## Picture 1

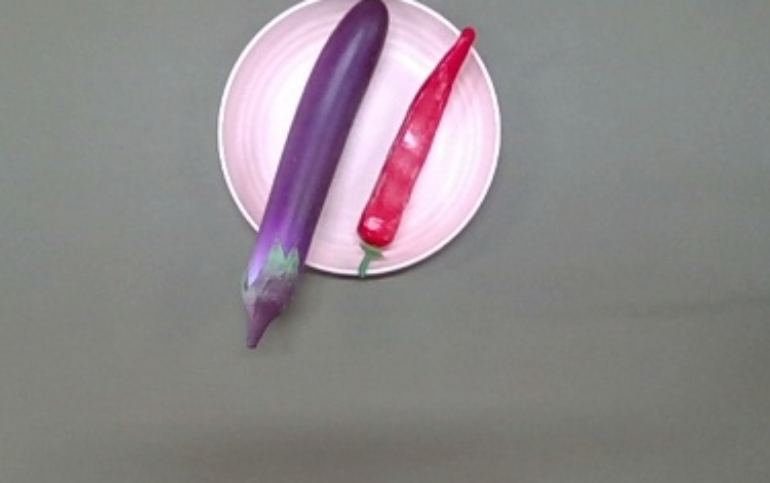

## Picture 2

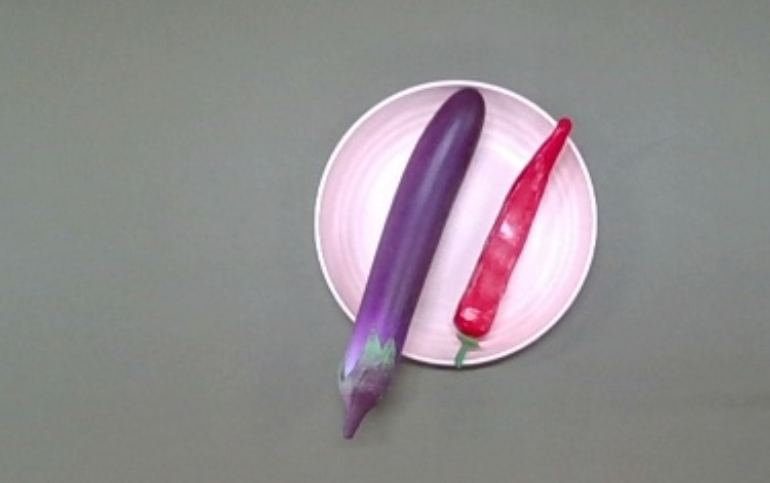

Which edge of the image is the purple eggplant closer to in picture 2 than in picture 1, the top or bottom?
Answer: Bottom.
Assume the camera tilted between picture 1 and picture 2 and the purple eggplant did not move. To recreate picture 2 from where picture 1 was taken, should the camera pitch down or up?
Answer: Up.
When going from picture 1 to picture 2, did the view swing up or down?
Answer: Up.
